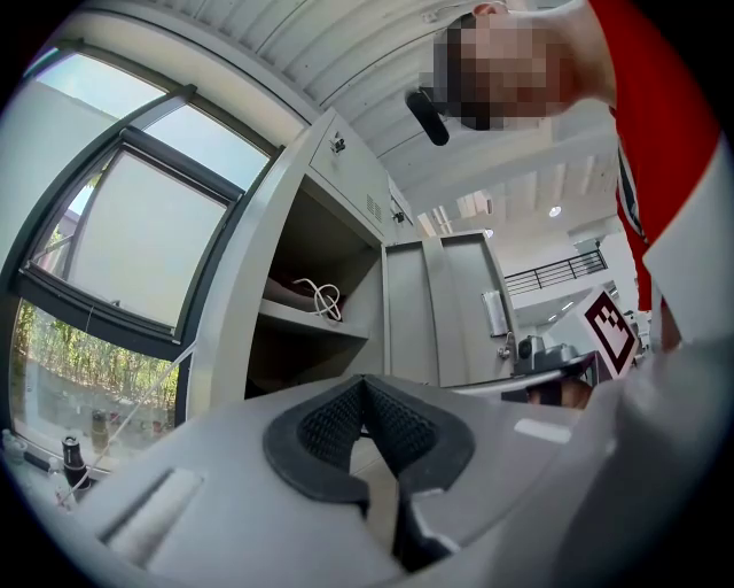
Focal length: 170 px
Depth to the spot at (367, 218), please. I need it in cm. 38.4
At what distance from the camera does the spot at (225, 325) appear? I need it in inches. 4.6
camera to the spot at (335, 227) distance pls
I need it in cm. 36.5
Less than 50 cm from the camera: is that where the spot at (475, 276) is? Yes
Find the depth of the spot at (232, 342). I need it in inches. 4.7
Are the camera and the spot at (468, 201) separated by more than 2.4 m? Yes
